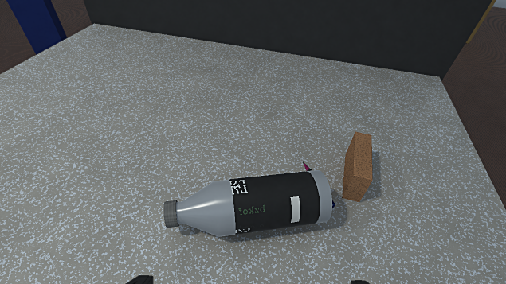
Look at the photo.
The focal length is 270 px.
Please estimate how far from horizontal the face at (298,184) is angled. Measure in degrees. 4
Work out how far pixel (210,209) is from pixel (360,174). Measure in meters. 0.194
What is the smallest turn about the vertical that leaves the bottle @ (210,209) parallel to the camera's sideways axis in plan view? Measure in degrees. 11
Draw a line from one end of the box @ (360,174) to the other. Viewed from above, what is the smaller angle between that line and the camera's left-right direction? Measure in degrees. 74
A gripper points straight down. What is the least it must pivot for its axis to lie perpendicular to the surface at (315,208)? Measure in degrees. 59
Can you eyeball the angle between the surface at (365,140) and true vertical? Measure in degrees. 90
